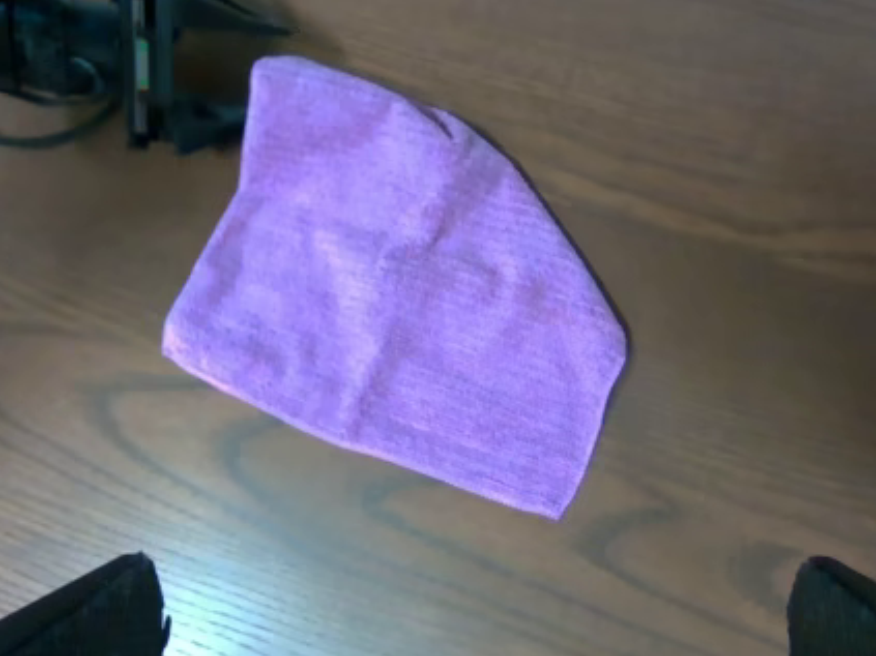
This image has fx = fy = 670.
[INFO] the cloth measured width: 0.280 meters
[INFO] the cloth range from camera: 0.435 meters
